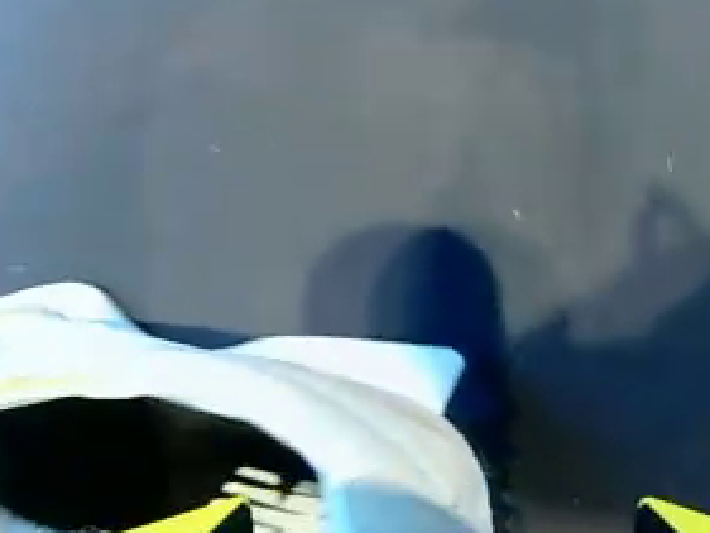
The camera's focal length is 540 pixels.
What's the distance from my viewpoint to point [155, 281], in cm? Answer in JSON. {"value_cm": 20.6}
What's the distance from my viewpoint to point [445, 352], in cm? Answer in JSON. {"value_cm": 17.7}
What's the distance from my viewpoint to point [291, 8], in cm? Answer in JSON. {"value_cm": 20.7}
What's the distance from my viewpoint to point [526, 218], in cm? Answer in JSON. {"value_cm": 18.0}
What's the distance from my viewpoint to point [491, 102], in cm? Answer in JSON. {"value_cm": 18.7}
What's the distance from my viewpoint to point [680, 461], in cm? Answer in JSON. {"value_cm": 16.0}
